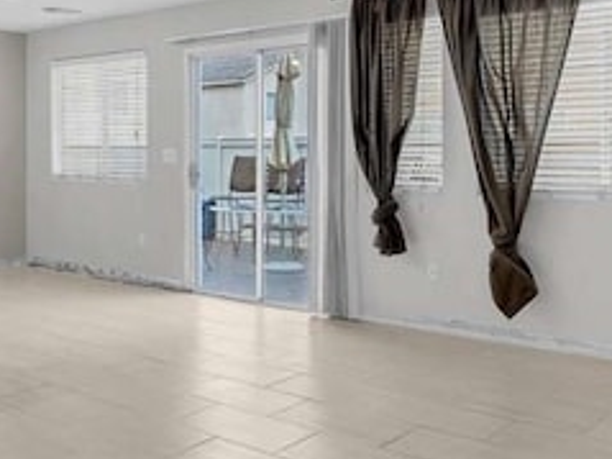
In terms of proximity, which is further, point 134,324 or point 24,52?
point 24,52

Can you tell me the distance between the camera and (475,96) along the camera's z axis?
510cm

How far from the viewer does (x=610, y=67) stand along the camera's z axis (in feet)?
15.3

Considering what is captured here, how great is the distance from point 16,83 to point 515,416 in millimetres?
6988

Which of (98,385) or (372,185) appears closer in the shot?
(98,385)

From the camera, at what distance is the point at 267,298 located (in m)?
6.80

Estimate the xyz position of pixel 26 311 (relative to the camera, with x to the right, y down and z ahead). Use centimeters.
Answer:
(-216, 62, 643)

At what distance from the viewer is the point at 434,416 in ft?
12.6

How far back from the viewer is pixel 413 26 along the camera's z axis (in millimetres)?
5463

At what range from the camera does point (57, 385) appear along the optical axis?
443 cm

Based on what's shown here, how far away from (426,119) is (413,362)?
1.74 meters

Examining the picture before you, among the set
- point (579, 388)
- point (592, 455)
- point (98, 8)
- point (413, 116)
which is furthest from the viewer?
point (98, 8)

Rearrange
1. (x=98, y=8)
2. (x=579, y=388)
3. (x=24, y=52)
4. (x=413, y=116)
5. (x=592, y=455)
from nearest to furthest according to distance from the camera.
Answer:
(x=592, y=455), (x=579, y=388), (x=413, y=116), (x=98, y=8), (x=24, y=52)

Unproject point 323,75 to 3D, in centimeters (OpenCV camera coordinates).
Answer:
(15, -120, 610)

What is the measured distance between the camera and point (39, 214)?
29.1 feet

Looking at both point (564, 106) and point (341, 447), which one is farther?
point (564, 106)

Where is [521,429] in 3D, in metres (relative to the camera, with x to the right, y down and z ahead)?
(0.99, 0.90, 3.67)

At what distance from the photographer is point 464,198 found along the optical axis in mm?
5393

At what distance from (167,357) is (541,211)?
8.23 ft

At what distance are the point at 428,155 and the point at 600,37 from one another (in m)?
1.42

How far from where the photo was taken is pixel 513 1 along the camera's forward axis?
4.92 metres

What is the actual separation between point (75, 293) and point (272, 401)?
11.9ft

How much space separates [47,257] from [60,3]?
2.90m
